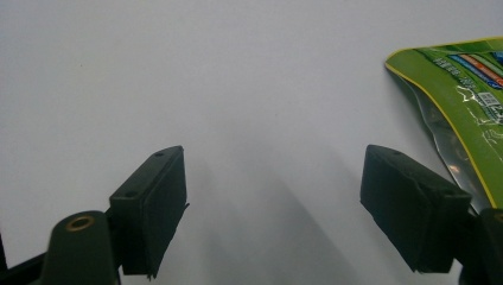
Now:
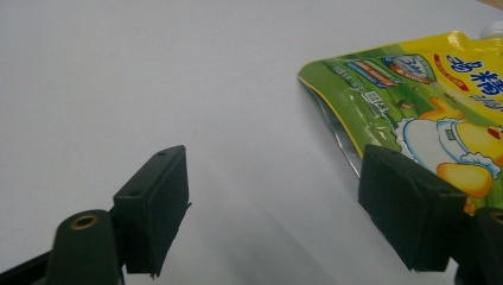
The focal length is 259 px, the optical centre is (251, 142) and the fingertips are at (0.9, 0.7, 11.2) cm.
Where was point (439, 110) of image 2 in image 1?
out of view
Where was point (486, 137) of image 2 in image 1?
out of view
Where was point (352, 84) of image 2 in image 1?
[462, 81]
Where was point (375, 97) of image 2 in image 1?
[491, 100]
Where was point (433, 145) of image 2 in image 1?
out of view
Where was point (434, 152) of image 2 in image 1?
out of view
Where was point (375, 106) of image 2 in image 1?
[491, 109]
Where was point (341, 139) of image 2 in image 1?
[438, 143]
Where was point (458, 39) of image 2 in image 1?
out of view
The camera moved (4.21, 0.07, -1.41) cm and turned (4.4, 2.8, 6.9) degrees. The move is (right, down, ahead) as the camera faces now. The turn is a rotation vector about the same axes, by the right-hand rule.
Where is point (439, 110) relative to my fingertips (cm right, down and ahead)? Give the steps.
Same point in image 1: out of view, so can't triangulate
Estimated depth ≈ 15.7 cm
Right of the camera ≈ 11.6 cm
Down from the camera ≈ -1.9 cm
Offset = (right, down, depth) - fingertips = (11.6, -1.9, 15.7) - (0.9, 0.7, 11.2) = (10.7, -2.6, 4.5) cm
Between the fingers? no
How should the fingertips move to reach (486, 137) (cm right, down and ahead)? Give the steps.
Same point in image 1: out of view, so can't triangulate
Estimated depth ≈ 14.9 cm
Right of the camera ≈ 13.7 cm
Down from the camera ≈ -0.3 cm
Offset = (right, down, depth) - fingertips = (13.7, -0.3, 14.9) - (0.9, 0.7, 11.2) = (12.8, -1.0, 3.7) cm
Between the fingers? no
